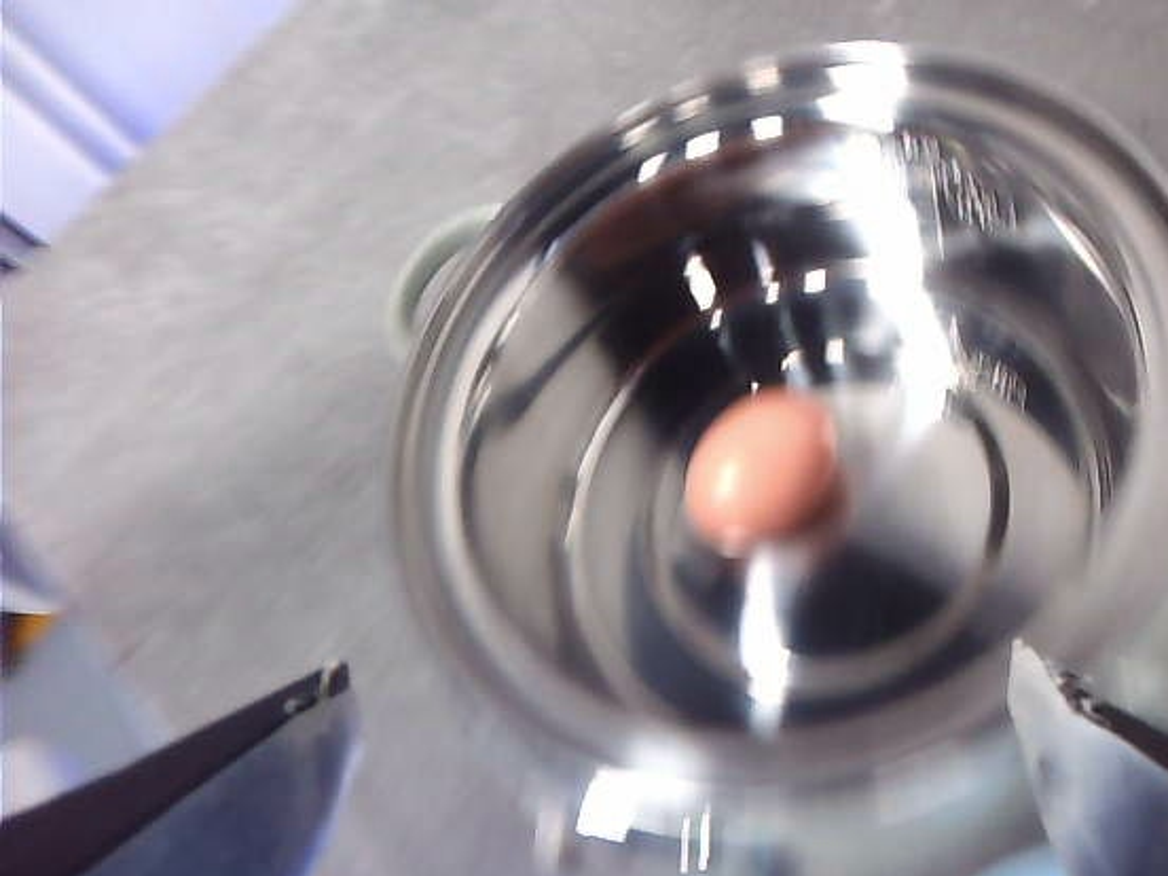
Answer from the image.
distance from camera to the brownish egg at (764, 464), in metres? The camera is 0.309m from the brownish egg at (764, 464).
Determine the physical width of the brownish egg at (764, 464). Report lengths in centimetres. I'd say 5.4cm.
